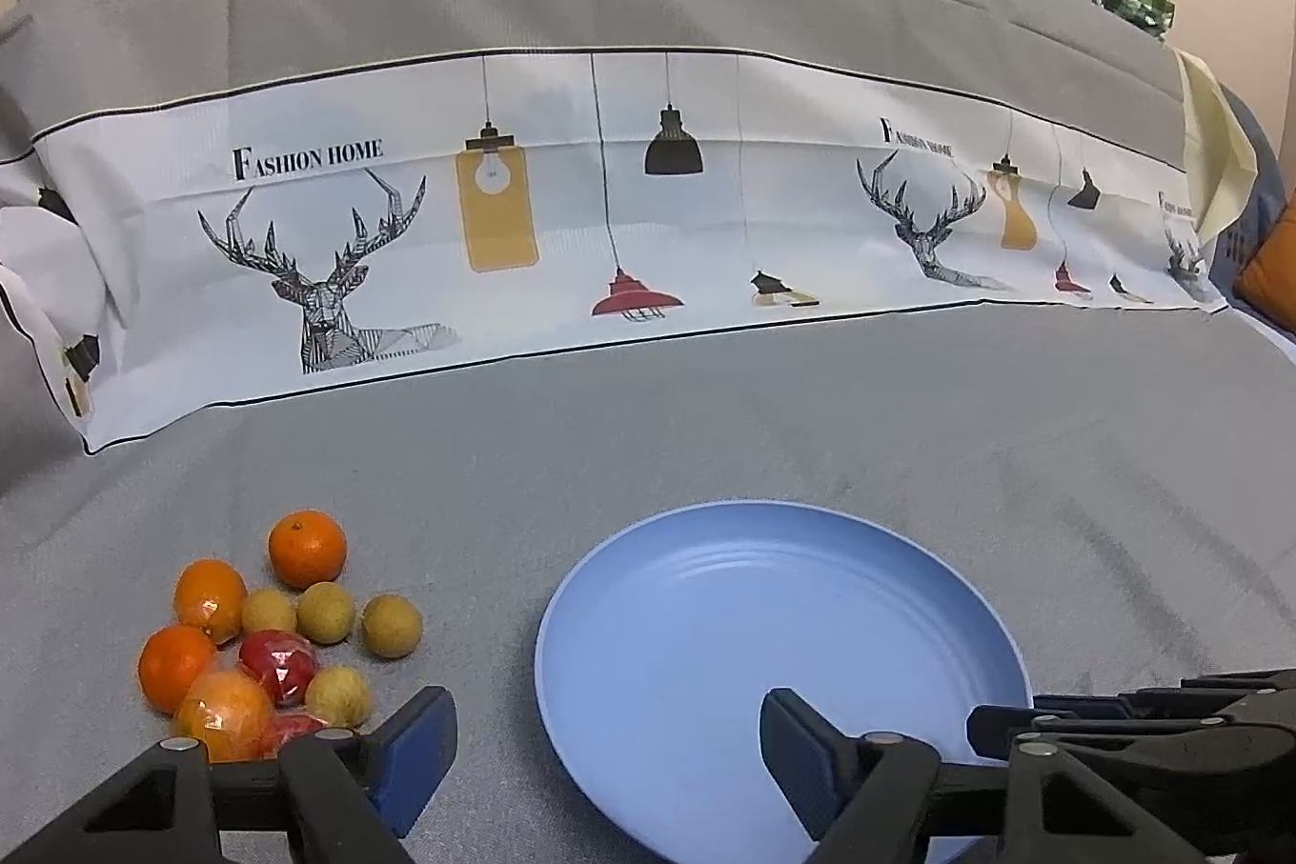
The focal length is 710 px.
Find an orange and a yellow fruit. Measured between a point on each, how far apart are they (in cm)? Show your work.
Orange: pixel (175, 653), depth ~ 24.4 cm
Yellow fruit: pixel (393, 623), depth ~ 28.3 cm
Gap in the image plane ~ 8.5 cm
Depth gap = 28.3 - 24.4 = 3.9 cm
Straight-line distance = sqrt(gap in the image plane**2 + depth gap**2) = sqrt(8.5**2 + 3.9**2) = 9.4 cm
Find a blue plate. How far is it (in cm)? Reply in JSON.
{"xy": [668, 635], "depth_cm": 29.7}
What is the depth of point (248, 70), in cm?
43.7
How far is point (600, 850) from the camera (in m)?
0.225
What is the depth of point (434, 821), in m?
0.231
